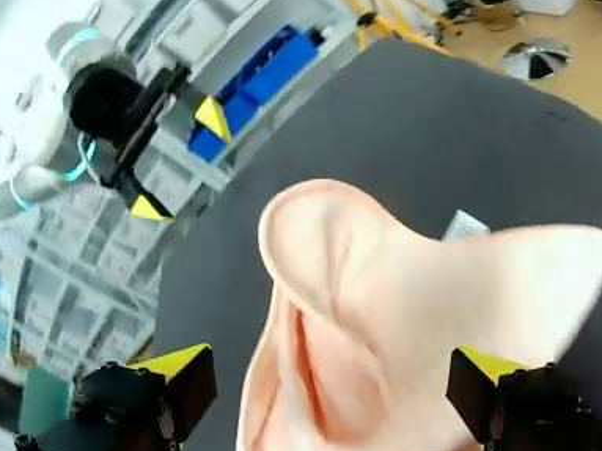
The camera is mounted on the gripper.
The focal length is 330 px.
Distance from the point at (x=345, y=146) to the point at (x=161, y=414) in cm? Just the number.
38.7
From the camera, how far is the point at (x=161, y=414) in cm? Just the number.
7.2
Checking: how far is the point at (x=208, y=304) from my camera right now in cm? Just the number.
48.4
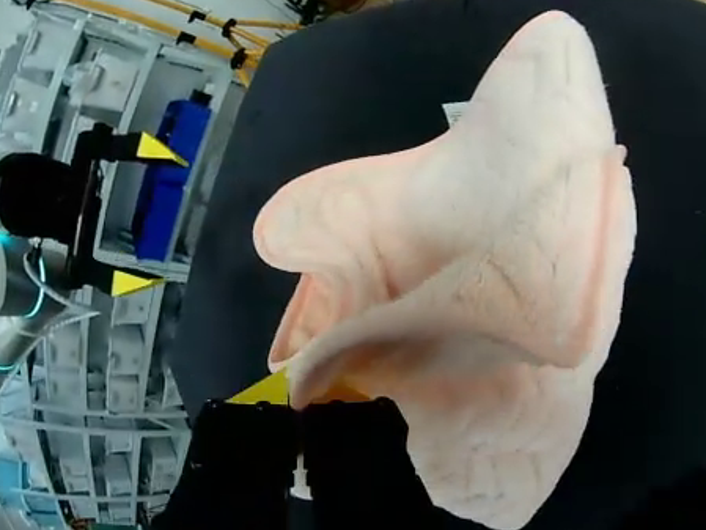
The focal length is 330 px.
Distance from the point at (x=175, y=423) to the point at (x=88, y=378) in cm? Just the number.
76.8
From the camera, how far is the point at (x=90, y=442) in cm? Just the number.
178.1
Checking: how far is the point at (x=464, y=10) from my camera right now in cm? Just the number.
21.3
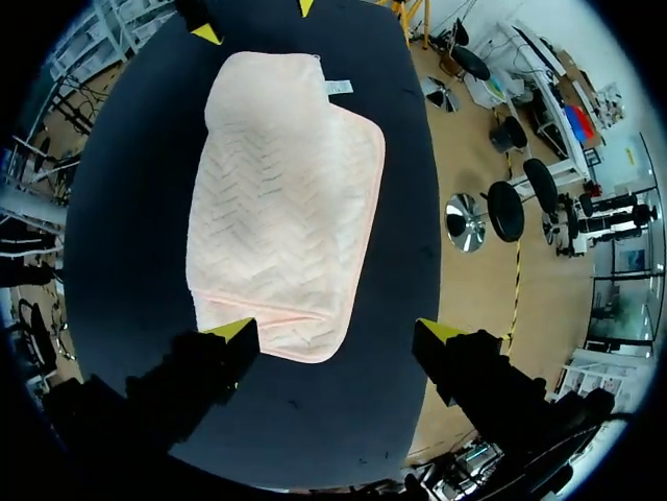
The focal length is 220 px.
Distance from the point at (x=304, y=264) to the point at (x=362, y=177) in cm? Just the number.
12.8
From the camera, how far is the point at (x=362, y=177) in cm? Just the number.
26.2
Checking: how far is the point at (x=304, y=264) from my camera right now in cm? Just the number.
22.2
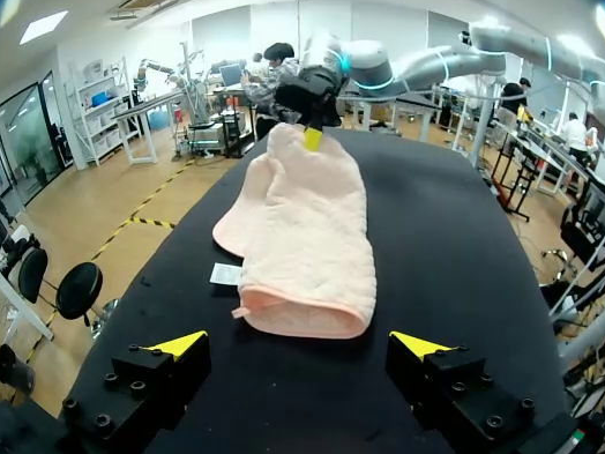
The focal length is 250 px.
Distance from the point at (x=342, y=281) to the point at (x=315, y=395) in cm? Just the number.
12.6
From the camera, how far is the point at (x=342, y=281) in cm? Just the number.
26.0
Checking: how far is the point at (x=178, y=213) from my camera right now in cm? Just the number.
172.7
